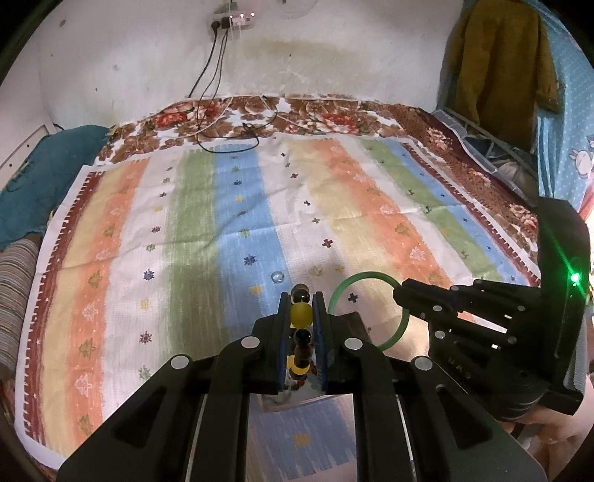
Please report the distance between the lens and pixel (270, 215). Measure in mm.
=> about 456 mm
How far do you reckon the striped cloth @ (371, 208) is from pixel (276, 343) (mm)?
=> about 481 mm
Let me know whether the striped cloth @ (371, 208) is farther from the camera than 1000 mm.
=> no
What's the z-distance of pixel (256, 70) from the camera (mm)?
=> about 732 mm
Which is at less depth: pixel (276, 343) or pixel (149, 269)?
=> pixel (276, 343)
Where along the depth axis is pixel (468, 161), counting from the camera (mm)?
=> about 845 mm
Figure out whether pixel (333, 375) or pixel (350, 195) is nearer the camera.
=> pixel (333, 375)
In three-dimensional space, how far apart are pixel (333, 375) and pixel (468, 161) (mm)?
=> about 1214 mm
